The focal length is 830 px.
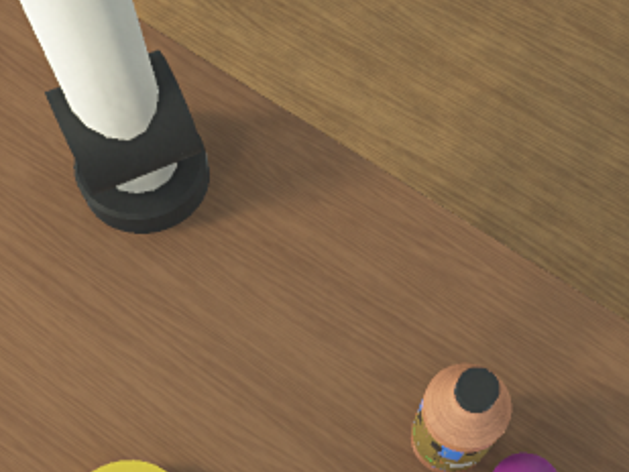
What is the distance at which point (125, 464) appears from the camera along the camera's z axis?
2.168ft

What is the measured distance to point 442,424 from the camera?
58.4 centimetres

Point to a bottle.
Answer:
(461, 418)

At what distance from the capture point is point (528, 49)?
1.744 meters

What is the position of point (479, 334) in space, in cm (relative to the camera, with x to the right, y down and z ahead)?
(14.8, 8.8, 73.4)

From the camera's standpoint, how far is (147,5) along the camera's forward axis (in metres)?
1.802

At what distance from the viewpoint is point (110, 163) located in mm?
692

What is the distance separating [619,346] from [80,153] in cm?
49.0

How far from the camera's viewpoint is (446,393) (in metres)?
0.582

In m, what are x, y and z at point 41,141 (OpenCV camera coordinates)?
(-0.263, -0.090, 0.830)

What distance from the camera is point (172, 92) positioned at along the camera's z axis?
2.271ft

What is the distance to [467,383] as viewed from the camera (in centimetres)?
56.1
